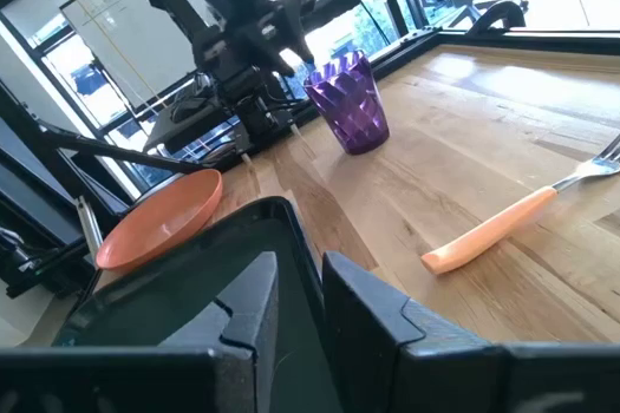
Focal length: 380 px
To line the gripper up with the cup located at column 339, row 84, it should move 7.8 cm right and 2.8 cm up.
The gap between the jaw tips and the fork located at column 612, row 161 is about 31.3 cm.
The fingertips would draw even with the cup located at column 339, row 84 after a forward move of 38.9 cm.
